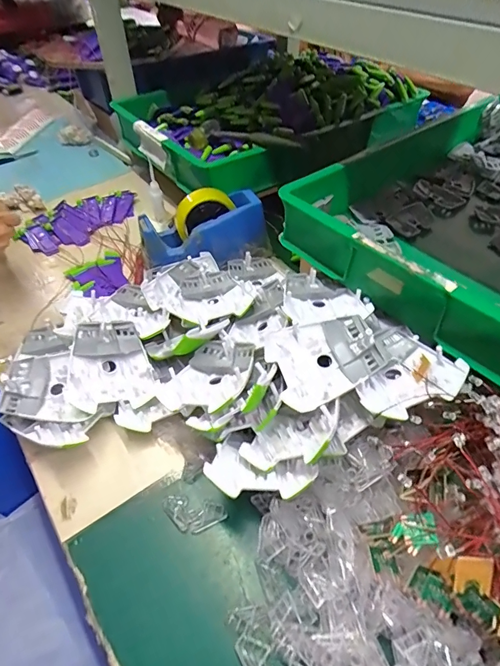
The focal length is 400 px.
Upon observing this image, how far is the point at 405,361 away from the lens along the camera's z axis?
1.347ft

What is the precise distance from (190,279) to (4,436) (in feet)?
1.316

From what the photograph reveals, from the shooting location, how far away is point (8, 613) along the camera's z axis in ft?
2.137

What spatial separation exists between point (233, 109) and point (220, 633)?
78.2 cm

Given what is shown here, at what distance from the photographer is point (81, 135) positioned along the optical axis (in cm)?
99.2

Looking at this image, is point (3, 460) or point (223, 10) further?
point (223, 10)

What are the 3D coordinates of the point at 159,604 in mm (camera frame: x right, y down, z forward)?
(-80, 240, 349)

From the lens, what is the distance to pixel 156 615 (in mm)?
343

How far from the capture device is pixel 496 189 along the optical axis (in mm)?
616

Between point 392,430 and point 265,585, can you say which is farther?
point 392,430

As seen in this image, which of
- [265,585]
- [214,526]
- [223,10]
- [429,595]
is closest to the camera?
[429,595]

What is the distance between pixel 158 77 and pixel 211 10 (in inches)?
7.99

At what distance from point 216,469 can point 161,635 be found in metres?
0.139

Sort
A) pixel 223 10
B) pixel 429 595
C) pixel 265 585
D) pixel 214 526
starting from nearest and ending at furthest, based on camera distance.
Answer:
pixel 429 595 < pixel 265 585 < pixel 214 526 < pixel 223 10

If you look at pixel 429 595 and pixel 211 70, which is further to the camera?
pixel 211 70

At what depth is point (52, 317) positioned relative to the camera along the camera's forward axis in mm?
559

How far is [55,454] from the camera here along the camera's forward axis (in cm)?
44.2

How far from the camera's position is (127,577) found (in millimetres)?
361

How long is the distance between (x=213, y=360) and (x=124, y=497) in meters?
0.174

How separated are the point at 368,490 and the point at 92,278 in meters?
0.507

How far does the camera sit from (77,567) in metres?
0.366

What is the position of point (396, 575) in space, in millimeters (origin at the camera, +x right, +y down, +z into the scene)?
(119, 196, 319)

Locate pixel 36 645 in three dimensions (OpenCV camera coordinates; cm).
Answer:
(-34.0, 49.7, 62.8)
